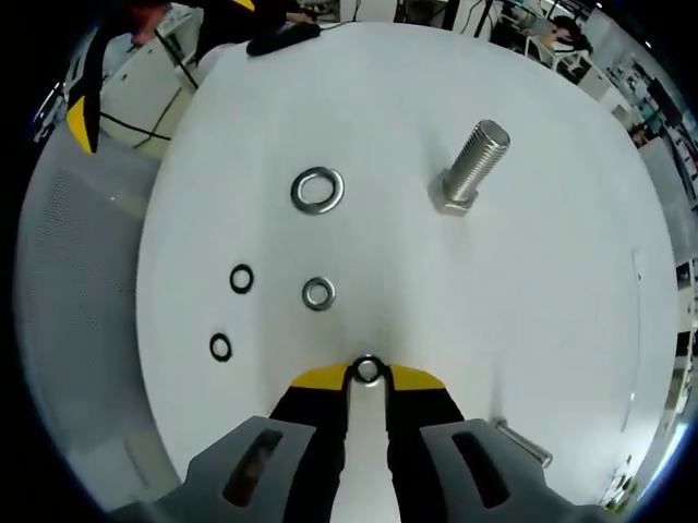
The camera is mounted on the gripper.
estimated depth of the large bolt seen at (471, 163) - 0.100 metres
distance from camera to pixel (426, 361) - 0.122 metres
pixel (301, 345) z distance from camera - 0.124 metres
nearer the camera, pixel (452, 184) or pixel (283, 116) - pixel (452, 184)
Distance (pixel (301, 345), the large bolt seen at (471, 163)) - 0.135 metres
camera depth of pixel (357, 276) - 0.133 metres
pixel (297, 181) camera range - 0.145 metres
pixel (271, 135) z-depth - 0.156 metres
